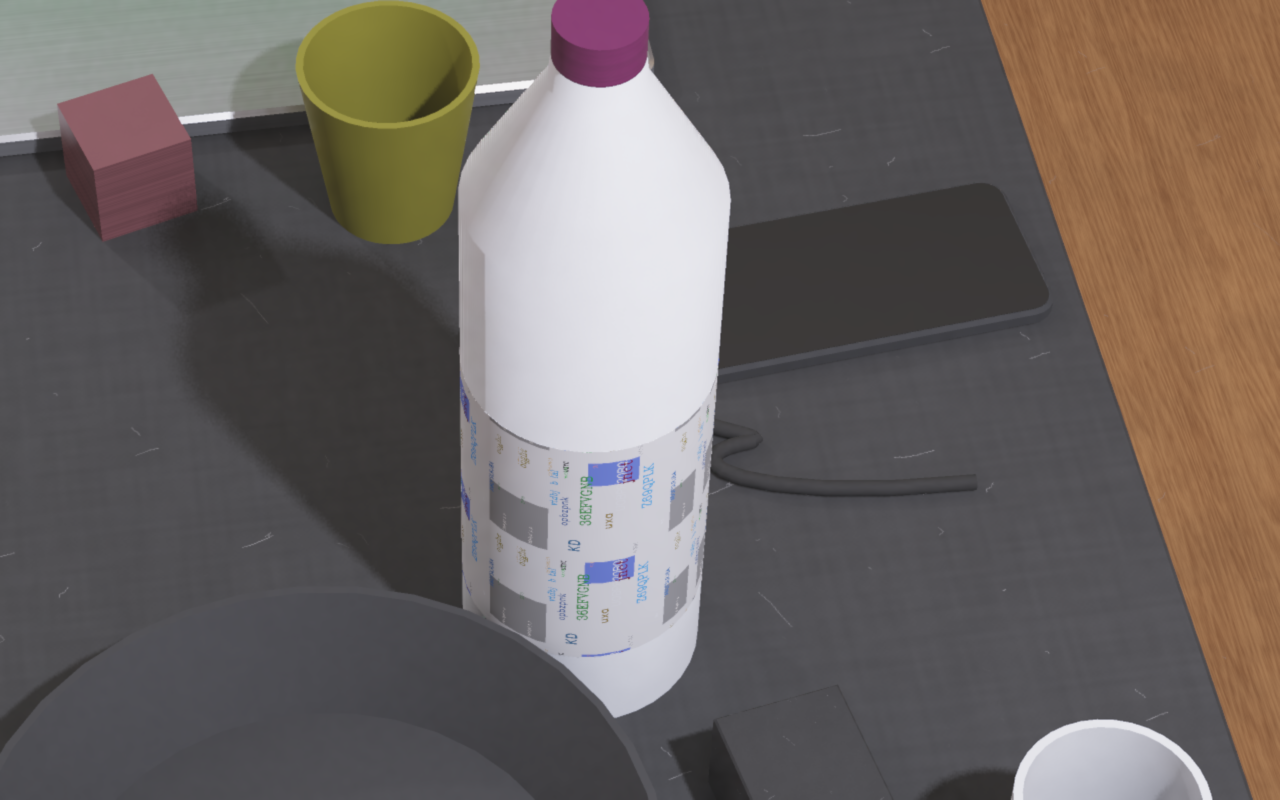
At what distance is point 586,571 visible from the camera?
1.181m

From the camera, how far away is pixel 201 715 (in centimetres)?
123.2

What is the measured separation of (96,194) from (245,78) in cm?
10.1

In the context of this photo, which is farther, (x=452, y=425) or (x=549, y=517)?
(x=452, y=425)

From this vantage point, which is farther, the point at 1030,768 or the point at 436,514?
the point at 436,514

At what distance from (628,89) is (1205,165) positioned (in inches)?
51.70

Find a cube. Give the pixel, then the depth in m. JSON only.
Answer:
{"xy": [127, 157], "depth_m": 1.371}

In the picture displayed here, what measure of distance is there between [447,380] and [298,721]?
17.5 centimetres

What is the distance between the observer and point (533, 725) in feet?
4.001

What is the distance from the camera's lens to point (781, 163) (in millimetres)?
1439

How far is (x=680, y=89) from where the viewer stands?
1.466m

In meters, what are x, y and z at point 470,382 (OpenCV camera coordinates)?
(-0.057, -0.006, 1.144)

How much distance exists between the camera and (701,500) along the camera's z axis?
1195mm

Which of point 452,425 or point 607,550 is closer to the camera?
point 607,550

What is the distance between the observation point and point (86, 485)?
4.311 ft

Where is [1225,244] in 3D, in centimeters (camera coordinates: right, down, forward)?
(38.7, -10.3, 225.5)

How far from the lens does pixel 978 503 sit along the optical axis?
1.323 m

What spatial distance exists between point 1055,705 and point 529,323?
0.290m

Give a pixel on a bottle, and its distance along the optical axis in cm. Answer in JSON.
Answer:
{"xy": [591, 360], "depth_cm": 109.7}
